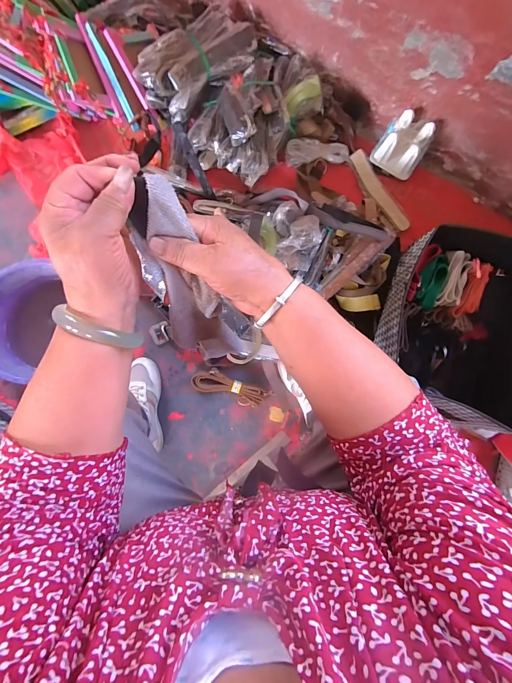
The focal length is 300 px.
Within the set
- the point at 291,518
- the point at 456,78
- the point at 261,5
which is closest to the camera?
the point at 291,518

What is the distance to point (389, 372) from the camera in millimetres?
267

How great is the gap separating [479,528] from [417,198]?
2.743 feet

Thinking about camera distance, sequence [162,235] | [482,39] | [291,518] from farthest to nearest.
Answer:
[482,39] > [291,518] > [162,235]

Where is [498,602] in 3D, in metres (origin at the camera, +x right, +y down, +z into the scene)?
(0.118, 0.127, 0.148)

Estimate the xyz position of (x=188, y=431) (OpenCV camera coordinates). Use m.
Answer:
(-0.178, 0.239, 0.806)

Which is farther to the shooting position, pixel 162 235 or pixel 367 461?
pixel 367 461

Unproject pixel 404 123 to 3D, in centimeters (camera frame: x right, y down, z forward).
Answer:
(35.0, -51.2, 71.7)

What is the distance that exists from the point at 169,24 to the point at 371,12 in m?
0.455

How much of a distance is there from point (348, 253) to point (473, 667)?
69.1 centimetres

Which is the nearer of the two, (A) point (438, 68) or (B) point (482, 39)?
(B) point (482, 39)

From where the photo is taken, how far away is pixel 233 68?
2.311 ft

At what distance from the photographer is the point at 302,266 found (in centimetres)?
59.2

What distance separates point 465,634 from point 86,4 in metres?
1.233

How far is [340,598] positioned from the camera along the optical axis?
187 mm

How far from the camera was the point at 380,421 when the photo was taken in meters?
0.261

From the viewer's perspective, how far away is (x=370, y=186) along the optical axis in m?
0.799

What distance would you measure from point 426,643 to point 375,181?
2.908ft

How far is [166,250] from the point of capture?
0.240 metres

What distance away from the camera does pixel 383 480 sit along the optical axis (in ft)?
0.852

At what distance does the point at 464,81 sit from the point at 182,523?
0.920 meters

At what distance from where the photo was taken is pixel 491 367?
2.330 feet

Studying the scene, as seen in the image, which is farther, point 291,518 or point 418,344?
point 418,344
